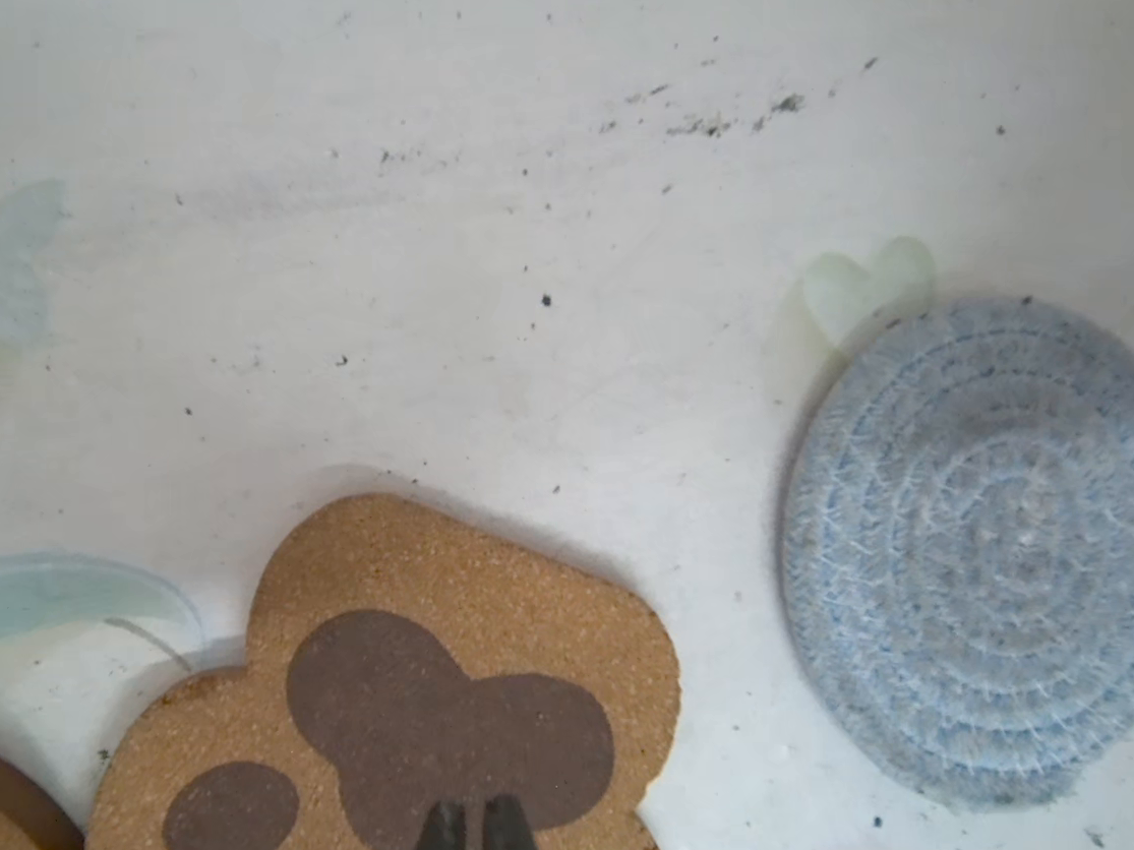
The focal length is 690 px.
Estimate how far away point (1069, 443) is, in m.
0.159
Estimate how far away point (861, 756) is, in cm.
15.5
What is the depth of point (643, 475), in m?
0.150
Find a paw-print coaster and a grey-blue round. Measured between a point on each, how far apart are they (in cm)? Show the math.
Paw-print coaster: at (452, 667), depth ≈ 13.8 cm
Grey-blue round: at (994, 523), depth ≈ 15.5 cm
Difference across the image ≈ 12.5 cm
Depth difference = 15.5 - 13.8 = 1.7 cm
Distance = √(difference across the image² + depth difference²) = √(12.5² + 1.7²) = 12.6 cm
